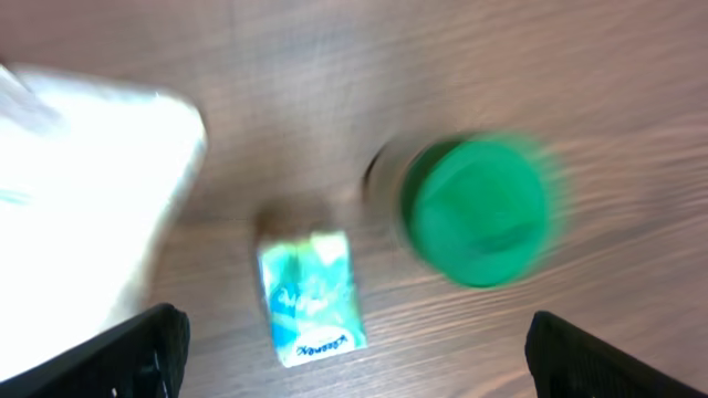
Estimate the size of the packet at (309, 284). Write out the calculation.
Physical size ≈ 7.2 cm
Endpoints: (300, 239), (324, 357)
Size in pixels = sqrt((324 - 300)^2 + (357 - 239)^2) = 120 px
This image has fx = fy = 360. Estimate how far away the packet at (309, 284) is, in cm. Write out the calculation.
Depth = focal length * physical size / size in pixels = 360 * 7.2 / 120 = 21.6 cm
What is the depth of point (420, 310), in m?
0.250
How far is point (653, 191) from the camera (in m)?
0.278
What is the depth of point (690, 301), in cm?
30.1
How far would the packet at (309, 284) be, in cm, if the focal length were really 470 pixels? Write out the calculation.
Depth = focal length * physical size / size in pixels = 470 * 7.2 / 120 = 28.2 cm
